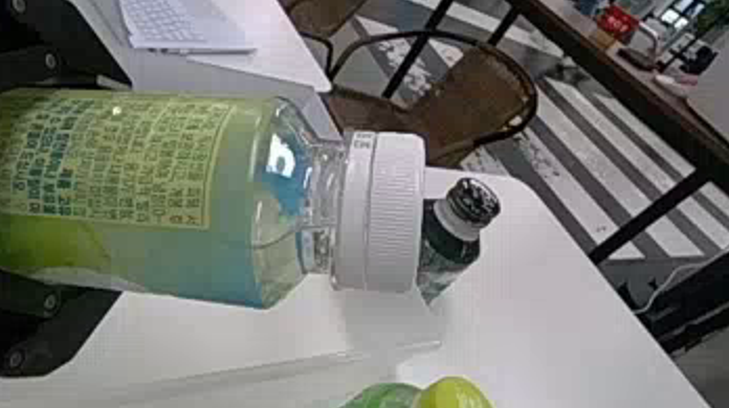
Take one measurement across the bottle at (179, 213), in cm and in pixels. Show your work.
Real size ≈ 5.2 cm
Edge pixels: (176, 294), (185, 98)
Size in pixels = √((185 − 176)² + (294 − 98)²) = 196 px
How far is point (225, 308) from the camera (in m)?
0.325
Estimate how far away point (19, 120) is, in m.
0.117
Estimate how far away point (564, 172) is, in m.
3.211
